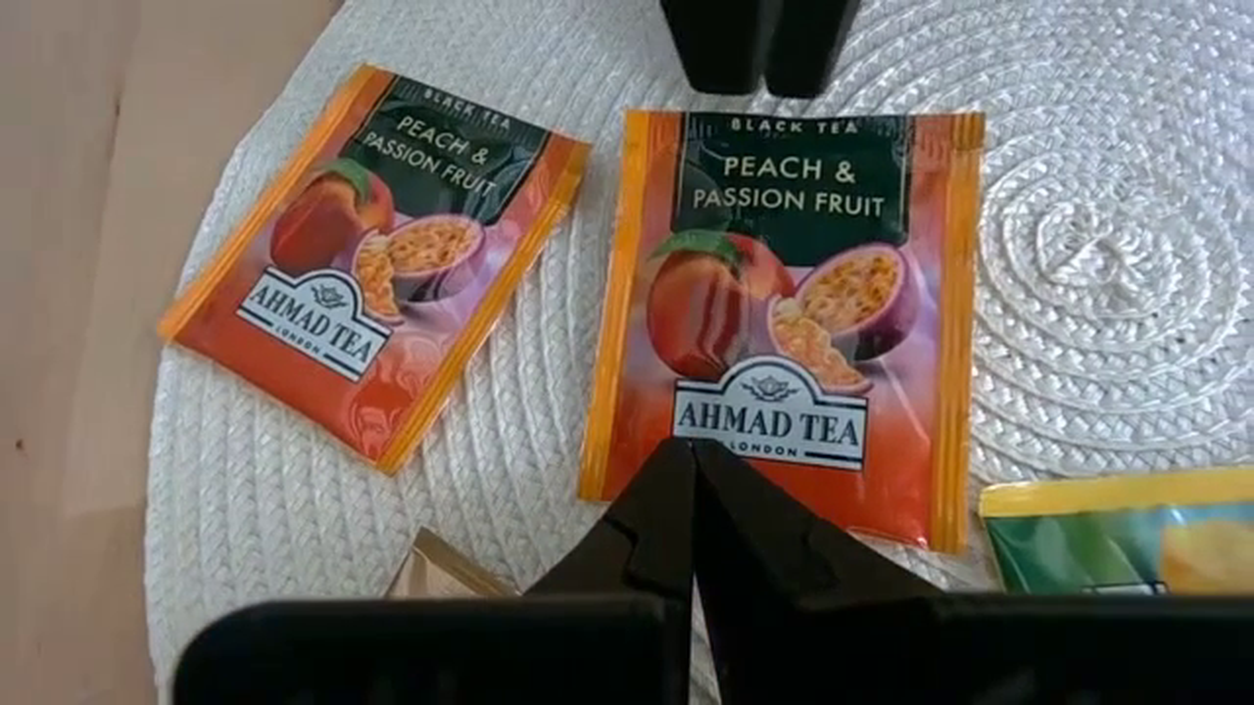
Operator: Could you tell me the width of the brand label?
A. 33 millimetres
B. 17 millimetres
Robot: B. 17 millimetres
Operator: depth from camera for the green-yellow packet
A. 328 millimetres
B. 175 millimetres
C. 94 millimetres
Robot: C. 94 millimetres
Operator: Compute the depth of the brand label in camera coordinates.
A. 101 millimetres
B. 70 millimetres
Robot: A. 101 millimetres
